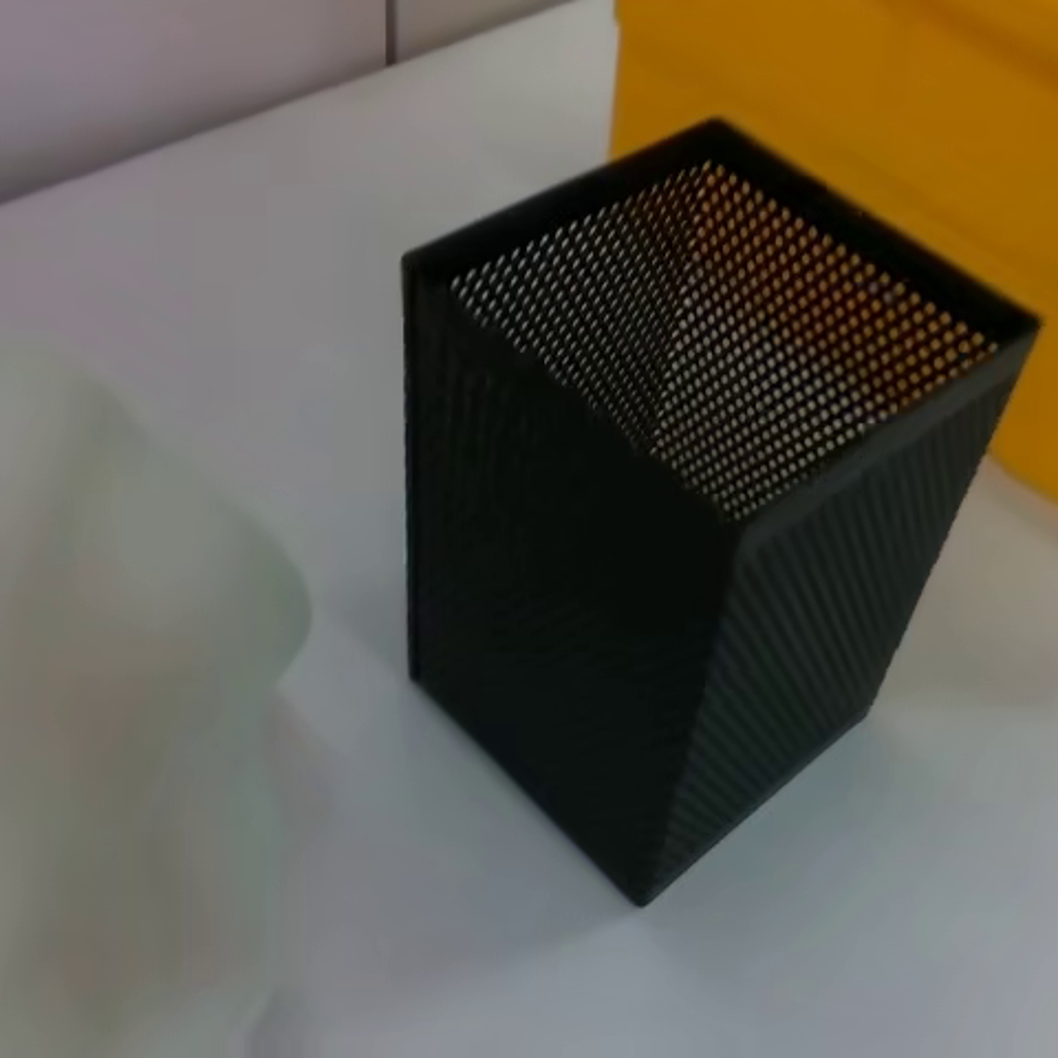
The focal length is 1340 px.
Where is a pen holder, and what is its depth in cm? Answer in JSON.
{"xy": [704, 598], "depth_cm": 18.8}
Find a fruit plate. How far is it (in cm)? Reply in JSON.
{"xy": [65, 730], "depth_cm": 25.6}
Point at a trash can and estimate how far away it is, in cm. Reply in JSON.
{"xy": [1056, 245], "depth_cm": 29.6}
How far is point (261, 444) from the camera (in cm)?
32.6
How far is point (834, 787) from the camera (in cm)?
27.8
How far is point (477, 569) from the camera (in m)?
0.235
